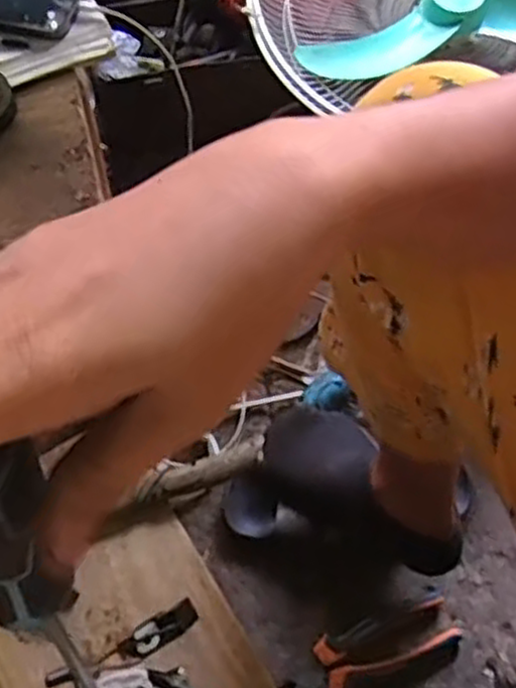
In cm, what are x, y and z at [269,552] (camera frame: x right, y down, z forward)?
(1.3, 19.7, 77.0)

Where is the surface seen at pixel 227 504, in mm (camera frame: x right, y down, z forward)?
(-29, 155, 787)

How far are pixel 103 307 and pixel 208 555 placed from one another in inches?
25.38

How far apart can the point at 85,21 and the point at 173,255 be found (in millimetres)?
520

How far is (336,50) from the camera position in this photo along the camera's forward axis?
76.3cm

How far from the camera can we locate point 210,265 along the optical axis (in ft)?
0.619

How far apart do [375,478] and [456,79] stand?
393 mm

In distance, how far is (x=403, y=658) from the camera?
73.4 centimetres

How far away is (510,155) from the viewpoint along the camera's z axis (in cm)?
24.3

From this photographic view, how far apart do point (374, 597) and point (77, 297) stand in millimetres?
639

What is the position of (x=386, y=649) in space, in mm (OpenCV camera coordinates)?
(120, 274, 737)

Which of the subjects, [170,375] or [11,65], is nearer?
[170,375]

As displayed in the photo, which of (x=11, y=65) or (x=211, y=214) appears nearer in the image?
(x=211, y=214)

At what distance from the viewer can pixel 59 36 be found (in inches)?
24.41

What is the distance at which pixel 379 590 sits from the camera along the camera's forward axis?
0.755 meters

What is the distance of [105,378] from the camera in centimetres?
18.2

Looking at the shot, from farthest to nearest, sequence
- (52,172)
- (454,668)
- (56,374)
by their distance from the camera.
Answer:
(454,668), (52,172), (56,374)

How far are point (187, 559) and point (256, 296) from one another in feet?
1.584

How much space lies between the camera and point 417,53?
2.534ft

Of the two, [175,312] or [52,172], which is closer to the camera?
[175,312]

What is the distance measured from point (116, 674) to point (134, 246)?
0.297 m

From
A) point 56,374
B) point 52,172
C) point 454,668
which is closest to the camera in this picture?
point 56,374

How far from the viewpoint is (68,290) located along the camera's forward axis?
0.186 meters
